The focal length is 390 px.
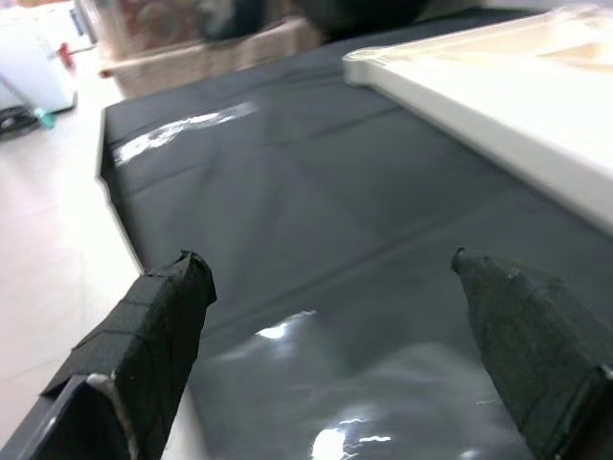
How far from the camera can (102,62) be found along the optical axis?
0.937 metres

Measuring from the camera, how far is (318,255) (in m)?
0.254

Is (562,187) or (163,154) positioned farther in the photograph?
(163,154)

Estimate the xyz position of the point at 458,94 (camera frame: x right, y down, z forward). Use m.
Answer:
(0.136, -0.122, 0.362)

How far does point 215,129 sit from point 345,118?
0.153m

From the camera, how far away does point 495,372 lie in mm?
85

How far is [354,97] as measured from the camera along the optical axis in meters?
0.496

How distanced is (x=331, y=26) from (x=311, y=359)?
32.21 inches

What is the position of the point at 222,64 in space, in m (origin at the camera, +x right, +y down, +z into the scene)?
(-0.230, -0.421, 1.016)

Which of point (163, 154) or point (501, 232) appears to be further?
point (163, 154)

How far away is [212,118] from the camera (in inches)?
19.61

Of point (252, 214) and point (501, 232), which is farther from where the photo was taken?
point (252, 214)

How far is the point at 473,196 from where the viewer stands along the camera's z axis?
284 millimetres

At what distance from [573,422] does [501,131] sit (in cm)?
28.4

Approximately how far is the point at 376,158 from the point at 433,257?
14.0cm

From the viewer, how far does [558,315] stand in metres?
0.067

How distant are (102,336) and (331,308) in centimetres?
16.0

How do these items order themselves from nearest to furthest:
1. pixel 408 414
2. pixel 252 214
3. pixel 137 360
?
pixel 137 360 < pixel 408 414 < pixel 252 214

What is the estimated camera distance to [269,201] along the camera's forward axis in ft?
1.035

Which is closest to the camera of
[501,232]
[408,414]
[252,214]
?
[408,414]

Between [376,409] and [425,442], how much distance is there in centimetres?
2.3

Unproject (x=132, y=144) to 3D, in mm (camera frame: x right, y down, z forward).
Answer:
(-211, -97, 461)

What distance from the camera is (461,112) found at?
346 millimetres
